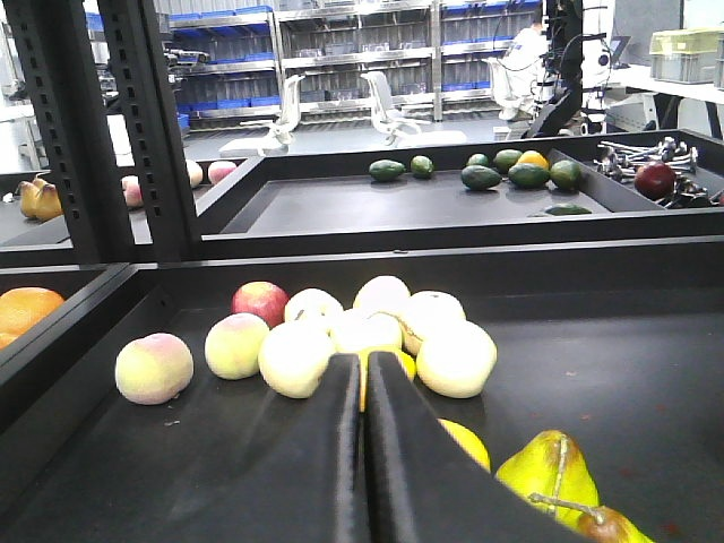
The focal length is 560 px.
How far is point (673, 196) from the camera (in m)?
1.107
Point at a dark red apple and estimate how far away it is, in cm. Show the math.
Location: (654, 180)
Endpoints: (641, 166), (669, 194)
Size in pixels = sqrt((669 - 641)^2 + (194 - 166)^2) = 40 px
Physical size ≈ 7.8 cm
Distance = focal length * physical size / size in pixels = 560 * 7.8 / 40 = 109.2 cm
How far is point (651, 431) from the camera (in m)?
0.518
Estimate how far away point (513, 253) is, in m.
0.785
